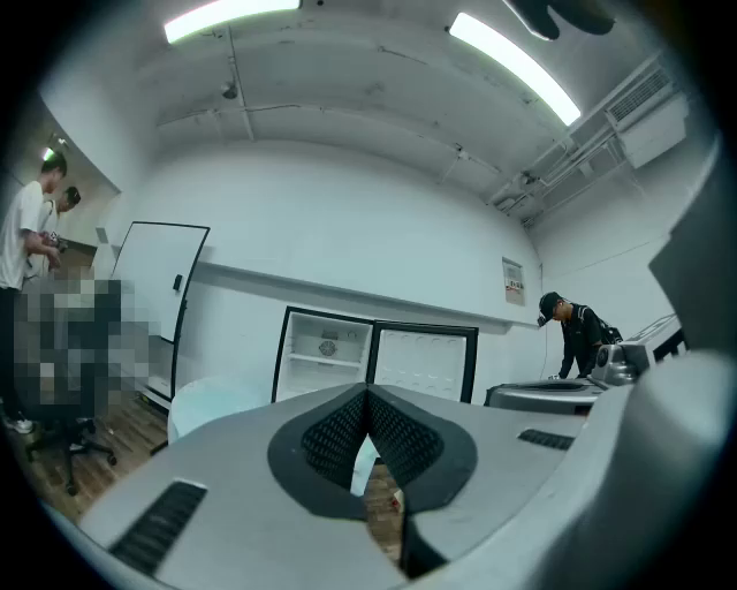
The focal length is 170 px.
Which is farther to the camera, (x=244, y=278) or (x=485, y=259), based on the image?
(x=485, y=259)

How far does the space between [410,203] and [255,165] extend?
1.67 m

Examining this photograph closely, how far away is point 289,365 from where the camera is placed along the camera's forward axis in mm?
791

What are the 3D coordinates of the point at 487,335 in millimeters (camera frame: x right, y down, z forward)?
(1274, 428, 1637)

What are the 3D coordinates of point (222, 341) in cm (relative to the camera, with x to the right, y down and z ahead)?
(-118.3, 36.9, 113.9)

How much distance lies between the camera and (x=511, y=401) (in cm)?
10.3

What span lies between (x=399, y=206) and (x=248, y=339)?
178.3 centimetres

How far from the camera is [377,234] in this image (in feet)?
4.78

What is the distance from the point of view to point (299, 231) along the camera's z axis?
1.31 meters

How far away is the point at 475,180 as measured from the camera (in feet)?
5.69

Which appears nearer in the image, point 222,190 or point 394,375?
point 394,375

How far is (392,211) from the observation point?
5.070ft

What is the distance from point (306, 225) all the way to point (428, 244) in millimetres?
1107

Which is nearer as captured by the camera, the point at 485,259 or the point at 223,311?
the point at 223,311

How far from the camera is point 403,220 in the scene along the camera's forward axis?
1551 millimetres

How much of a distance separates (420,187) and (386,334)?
5.814 feet

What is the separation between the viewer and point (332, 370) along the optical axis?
35.86 inches
